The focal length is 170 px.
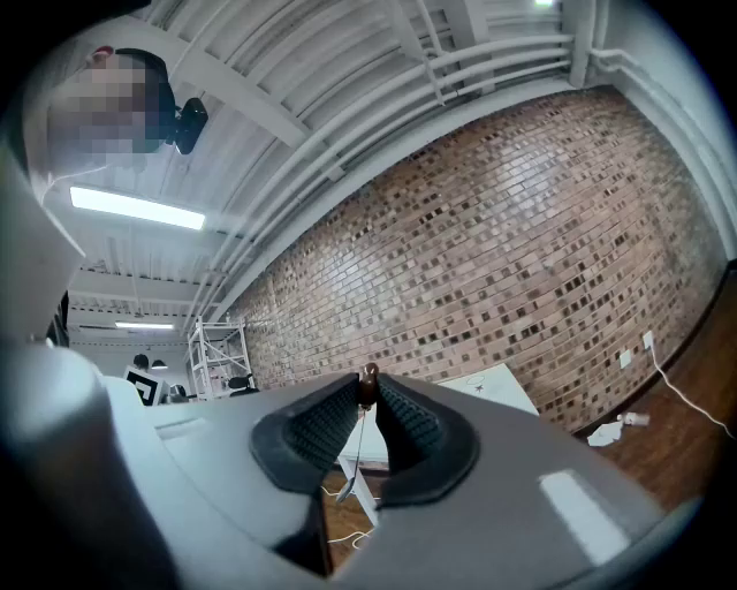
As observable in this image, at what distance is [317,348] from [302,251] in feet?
3.10

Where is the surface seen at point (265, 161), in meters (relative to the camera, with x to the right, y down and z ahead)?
(-1.032, -1.279, 1.346)

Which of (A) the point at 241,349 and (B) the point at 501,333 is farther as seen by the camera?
(A) the point at 241,349

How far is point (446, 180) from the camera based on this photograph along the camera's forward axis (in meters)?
1.04

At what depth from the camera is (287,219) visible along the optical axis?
1.85 metres

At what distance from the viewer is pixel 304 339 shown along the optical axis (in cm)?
152.4

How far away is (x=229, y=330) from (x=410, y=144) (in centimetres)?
313.2

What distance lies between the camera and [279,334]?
1.72 meters

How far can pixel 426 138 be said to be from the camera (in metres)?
1.12

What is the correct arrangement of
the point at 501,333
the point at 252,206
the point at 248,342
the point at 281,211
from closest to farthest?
the point at 501,333 < the point at 252,206 < the point at 281,211 < the point at 248,342

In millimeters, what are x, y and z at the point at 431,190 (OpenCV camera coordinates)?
(439, -701, 1090)

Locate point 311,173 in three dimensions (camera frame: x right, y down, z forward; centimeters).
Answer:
(-47.5, -96.4, 123.9)

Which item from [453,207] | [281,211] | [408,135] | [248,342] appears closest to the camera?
[453,207]

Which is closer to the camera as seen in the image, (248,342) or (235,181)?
(235,181)

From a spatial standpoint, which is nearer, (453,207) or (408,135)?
(453,207)

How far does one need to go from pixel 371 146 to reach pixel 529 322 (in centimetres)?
185.2

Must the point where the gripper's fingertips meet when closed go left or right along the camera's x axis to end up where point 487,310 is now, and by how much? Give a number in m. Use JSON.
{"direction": "right", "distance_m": 0.679}

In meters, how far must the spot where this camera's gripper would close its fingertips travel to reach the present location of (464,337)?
1.01

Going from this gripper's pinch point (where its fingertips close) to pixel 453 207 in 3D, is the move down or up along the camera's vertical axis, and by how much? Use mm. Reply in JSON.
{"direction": "up", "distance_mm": 590}

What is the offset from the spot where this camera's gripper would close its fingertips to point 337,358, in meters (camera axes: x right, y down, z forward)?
(-0.242, 0.499, 1.218)

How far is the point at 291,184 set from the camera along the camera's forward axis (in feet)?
4.21

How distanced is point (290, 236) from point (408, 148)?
1456 millimetres

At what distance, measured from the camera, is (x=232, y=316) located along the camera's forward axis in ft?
8.00

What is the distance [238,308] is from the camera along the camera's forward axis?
2313mm

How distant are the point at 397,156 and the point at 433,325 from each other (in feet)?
4.50

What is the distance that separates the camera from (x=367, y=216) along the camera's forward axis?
1.32 metres

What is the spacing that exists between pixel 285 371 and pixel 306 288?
0.93m
